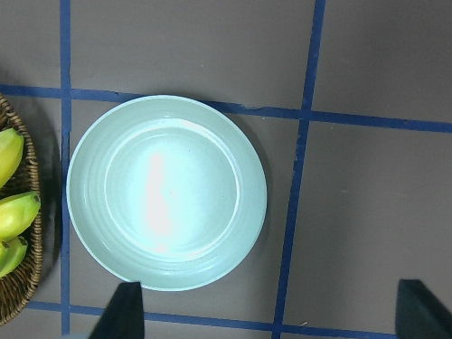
teleop here, will the plate fit between the pads at 80 millimeters open? Answer yes or no. -> No.
Camera-to-plate range? -> 433 millimeters.
